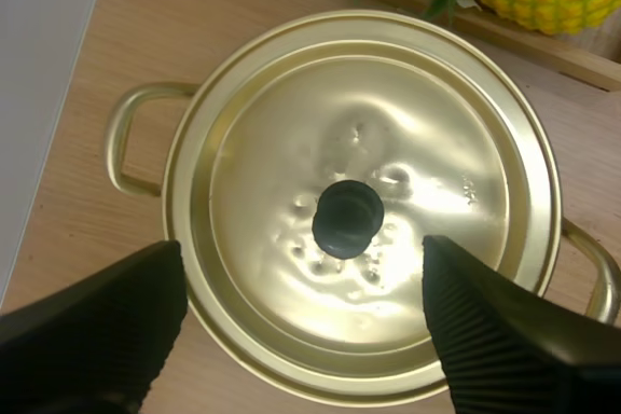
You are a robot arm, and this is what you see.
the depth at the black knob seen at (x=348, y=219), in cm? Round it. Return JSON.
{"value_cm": 15}

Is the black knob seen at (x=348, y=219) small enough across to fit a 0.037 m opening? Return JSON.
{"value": true}

